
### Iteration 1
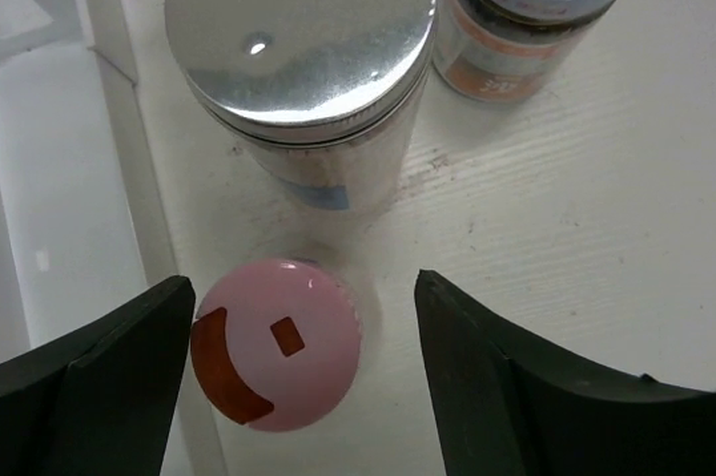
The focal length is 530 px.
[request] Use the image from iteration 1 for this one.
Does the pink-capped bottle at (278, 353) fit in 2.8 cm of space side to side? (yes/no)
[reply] No

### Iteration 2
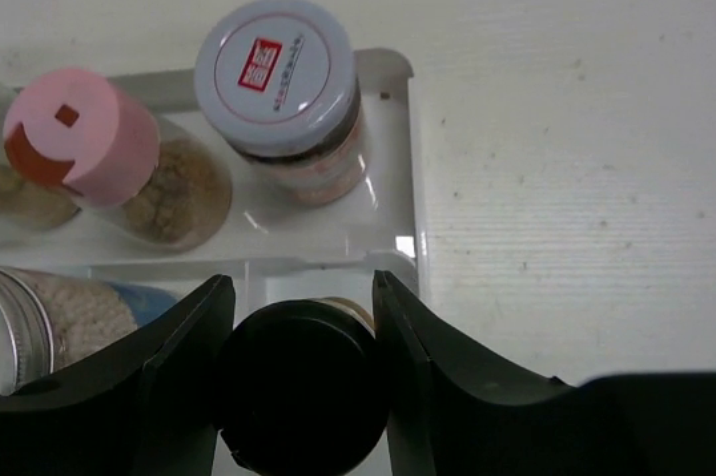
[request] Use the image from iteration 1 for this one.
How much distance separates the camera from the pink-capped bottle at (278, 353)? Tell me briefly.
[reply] 13.9 cm from the camera.
